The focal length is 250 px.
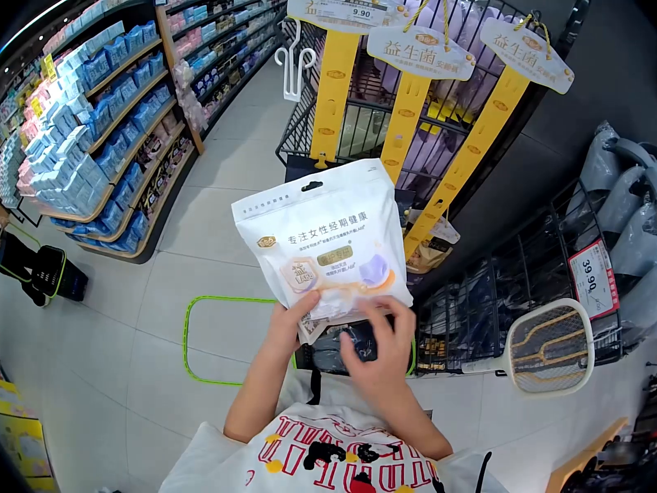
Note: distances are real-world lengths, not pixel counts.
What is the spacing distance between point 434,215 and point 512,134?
0.314 meters

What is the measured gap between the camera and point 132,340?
1.205 meters

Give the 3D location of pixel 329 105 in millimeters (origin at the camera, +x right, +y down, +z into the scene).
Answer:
(0, -251, 403)

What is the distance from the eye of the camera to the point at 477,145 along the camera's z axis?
1.388ft

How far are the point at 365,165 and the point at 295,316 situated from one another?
0.221m

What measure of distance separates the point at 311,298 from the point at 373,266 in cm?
9.1

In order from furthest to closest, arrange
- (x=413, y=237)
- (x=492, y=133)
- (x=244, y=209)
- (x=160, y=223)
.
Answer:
(x=160, y=223) → (x=413, y=237) → (x=492, y=133) → (x=244, y=209)

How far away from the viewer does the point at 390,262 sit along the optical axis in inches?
12.98

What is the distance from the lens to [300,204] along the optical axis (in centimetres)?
30.6

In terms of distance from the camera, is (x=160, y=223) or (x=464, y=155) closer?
(x=464, y=155)

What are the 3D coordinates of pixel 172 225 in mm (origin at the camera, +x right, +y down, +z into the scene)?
(-1169, -159, 1626)

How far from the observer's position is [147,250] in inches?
58.89

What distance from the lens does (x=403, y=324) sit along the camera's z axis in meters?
0.296

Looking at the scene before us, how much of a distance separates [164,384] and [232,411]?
1237mm

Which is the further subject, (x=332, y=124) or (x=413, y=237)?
(x=413, y=237)

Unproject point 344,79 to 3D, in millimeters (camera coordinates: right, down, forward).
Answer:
(25, -280, 357)

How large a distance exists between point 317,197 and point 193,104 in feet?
6.021

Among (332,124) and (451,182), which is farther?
(451,182)

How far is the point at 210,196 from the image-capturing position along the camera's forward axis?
5.774ft

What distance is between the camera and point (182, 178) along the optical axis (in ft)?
5.856

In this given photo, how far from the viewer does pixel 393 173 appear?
0.513 m

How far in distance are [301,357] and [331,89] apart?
36.91 inches

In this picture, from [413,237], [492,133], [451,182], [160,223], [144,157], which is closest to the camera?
[492,133]
